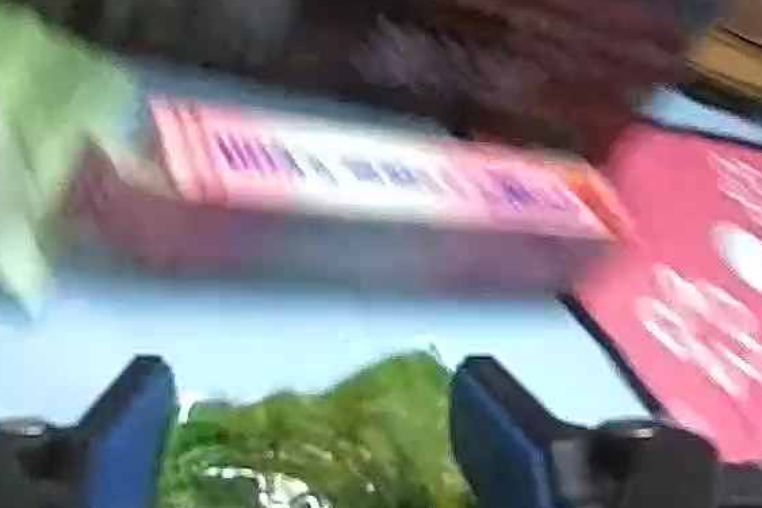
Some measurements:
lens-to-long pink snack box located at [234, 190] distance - 179 millimeters
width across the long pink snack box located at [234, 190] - 31 millimeters
